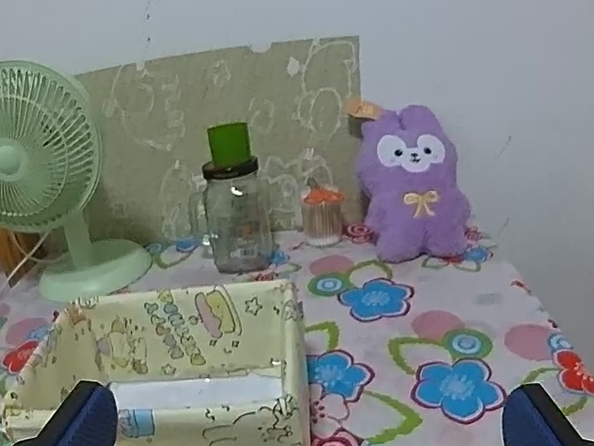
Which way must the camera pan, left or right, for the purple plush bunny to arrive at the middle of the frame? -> right
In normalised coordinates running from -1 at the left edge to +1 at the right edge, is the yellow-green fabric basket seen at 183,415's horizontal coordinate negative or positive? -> negative
